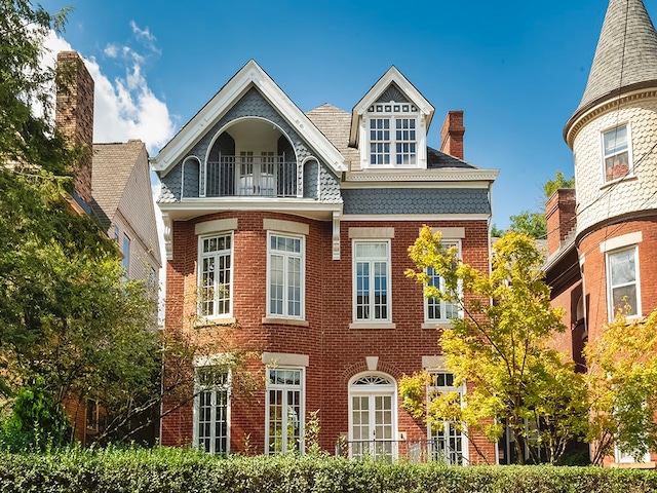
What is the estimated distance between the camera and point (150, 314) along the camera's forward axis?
21.1 m

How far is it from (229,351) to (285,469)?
6.24 metres

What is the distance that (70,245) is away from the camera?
17.4 m

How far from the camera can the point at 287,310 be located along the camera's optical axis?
23.0 meters

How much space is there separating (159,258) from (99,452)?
27920 mm

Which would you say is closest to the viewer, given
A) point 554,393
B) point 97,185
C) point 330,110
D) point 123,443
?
point 554,393

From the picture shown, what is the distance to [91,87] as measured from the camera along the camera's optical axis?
29438mm

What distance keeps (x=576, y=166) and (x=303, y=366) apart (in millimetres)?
9630

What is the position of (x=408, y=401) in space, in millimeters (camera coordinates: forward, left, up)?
(19234, -1750, -3398)

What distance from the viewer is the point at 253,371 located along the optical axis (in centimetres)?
2208

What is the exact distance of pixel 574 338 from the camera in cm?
2648

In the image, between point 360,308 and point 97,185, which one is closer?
point 360,308

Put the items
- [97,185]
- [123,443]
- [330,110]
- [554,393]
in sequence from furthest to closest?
[97,185], [330,110], [123,443], [554,393]

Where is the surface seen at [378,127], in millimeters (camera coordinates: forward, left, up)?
(24719, -1407, 3351)

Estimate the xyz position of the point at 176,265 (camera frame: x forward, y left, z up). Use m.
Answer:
(23.75, 4.14, -0.52)

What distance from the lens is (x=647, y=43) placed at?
23.8 m

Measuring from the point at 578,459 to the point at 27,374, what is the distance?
13.7m

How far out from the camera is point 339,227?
2359cm

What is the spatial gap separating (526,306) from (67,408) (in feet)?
45.7

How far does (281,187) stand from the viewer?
2420 centimetres

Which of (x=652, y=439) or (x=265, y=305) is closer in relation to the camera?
(x=652, y=439)

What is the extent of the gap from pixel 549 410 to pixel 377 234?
7.84m
